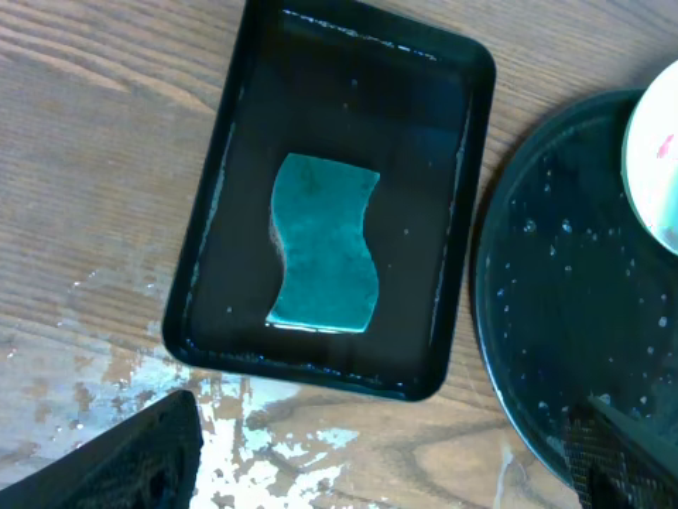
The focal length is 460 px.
the green sponge @ (324, 242) z distance from camera: 317 mm
pixel (541, 342) depth value: 353 mm
Euclidean distance the green sponge @ (324, 242) to pixel (469, 135): 151 mm
farther from camera (pixel (150, 393) vs pixel (551, 159)): Pixel (551, 159)
distance from camera to pixel (209, 388): 324 mm
lens-to-pixel (533, 372) distance: 350 mm
d(pixel (209, 388), pixel (551, 159)): 322 mm
